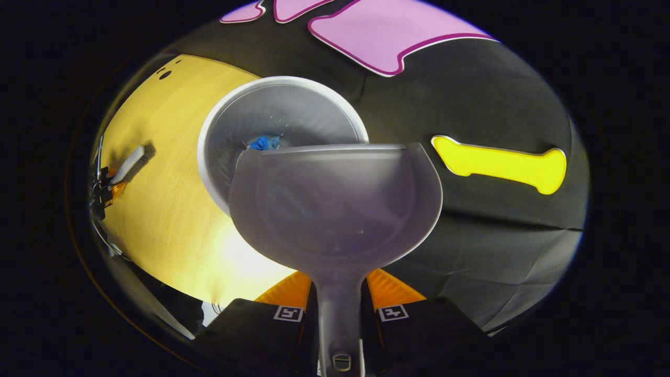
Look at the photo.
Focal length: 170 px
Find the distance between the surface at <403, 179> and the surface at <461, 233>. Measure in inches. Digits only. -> 23.3
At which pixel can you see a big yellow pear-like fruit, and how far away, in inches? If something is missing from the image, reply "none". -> none
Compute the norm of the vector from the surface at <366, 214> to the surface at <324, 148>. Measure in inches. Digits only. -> 3.5
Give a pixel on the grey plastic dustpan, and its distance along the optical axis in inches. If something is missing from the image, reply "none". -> <335, 202>, 6.7 inches
